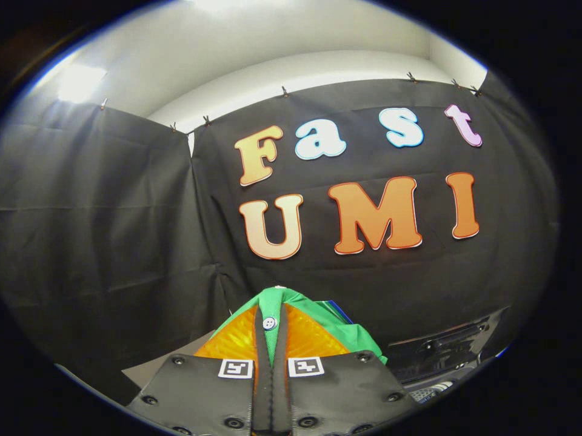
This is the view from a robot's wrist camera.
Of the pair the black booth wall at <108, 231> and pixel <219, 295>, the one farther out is pixel <219, 295>.
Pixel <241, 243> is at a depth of 107 cm.
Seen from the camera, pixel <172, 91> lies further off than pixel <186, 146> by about 90 cm.
